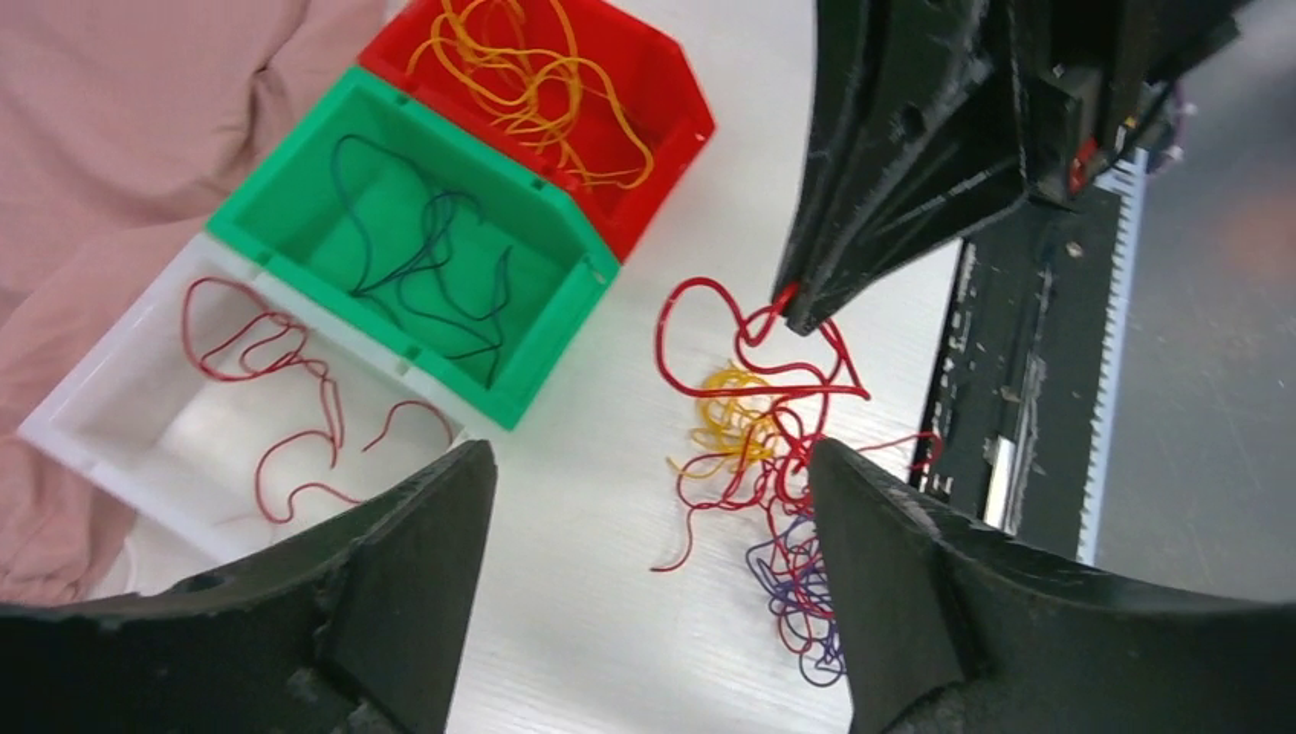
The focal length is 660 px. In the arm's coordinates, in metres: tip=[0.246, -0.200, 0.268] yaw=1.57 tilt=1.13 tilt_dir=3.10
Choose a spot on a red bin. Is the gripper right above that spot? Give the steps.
Red bin: at (664, 110)
Where the gripper would land: (615, 505)
Gap right in the picture: about 0.028 m
Gap up in the picture: about 0.248 m
Picture right, in the arm's axes = (cos(yaw), sin(yaw)) = (cos(1.57), sin(1.57)) = (0.001, 1.000)
Picture up, in the arm's axes = (-sin(yaw), cos(yaw)) = (-1.000, 0.001)
Move = gap right * picture right + gap up * picture up = 0.028 * (0.001, 1.000) + 0.248 * (-1.000, 0.001) = (-0.248, 0.028) m
Target = tip + move = (0.246, -0.200) + (-0.248, 0.028) = (-0.002, -0.172) m
Length of the move = sqrt((-0.248)^2 + 0.028^2) = 0.250 m
Lined up (within 0.02 m)? 0.250 >= 0.02, so no
